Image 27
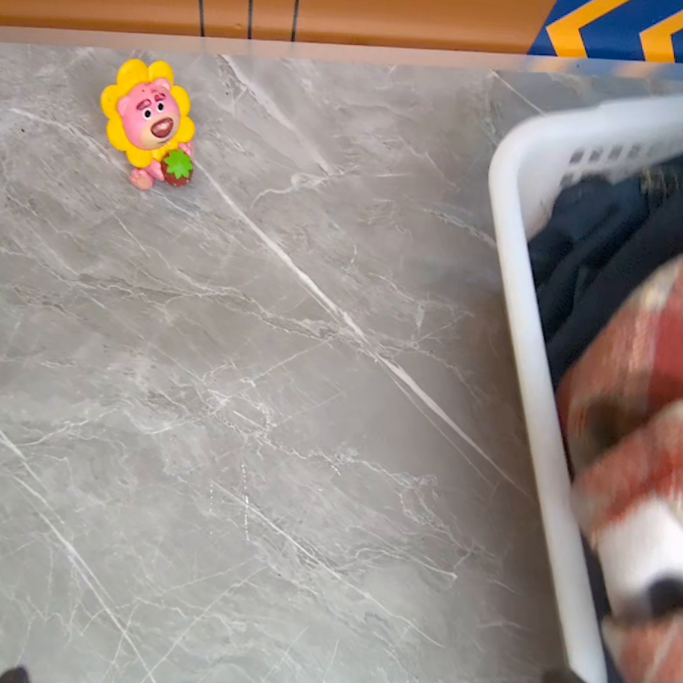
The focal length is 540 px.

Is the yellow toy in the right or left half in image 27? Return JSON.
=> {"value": "left"}
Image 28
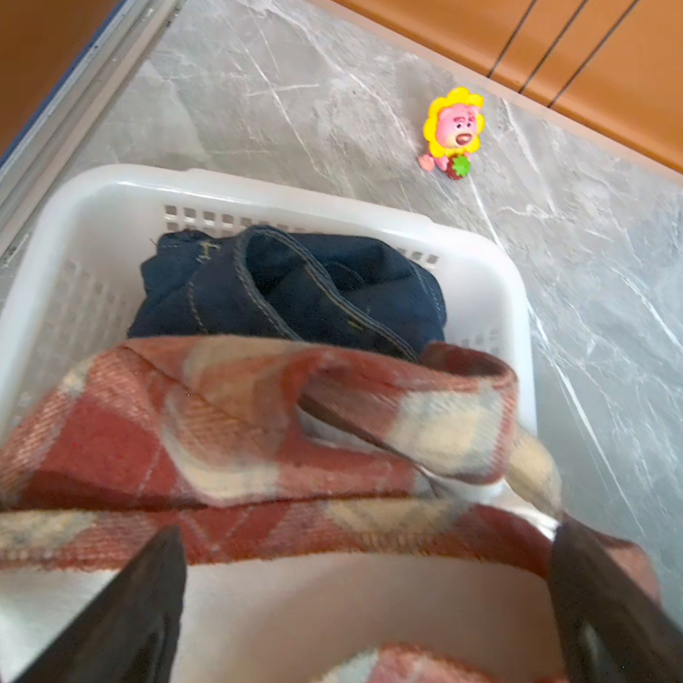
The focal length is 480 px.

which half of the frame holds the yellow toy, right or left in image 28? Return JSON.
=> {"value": "right"}
